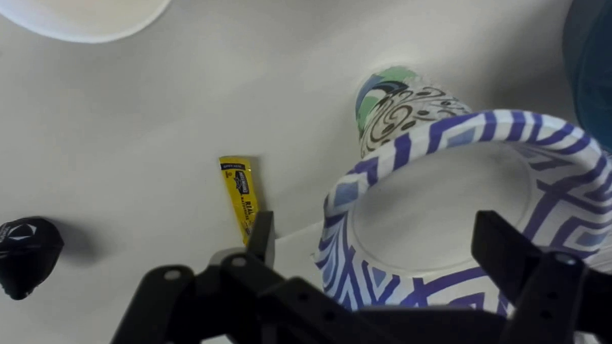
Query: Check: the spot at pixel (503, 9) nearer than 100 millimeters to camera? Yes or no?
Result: No.
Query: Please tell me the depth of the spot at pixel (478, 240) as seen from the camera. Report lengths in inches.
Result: 6.1 inches.
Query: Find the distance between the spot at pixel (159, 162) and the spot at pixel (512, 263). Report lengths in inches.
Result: 11.0 inches.
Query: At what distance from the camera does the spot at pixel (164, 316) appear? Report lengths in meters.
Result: 0.090 meters.
